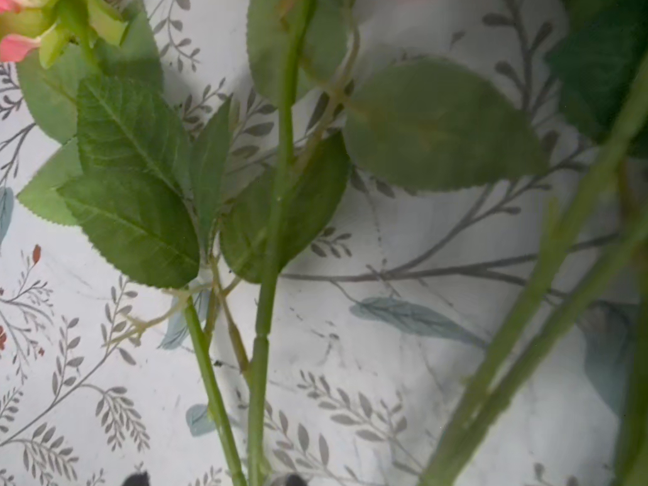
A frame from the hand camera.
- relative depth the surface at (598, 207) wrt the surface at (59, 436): -0.045 m
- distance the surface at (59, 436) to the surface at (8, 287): 0.073 m
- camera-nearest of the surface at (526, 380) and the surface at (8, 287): The surface at (526, 380)
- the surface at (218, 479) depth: 0.151 m
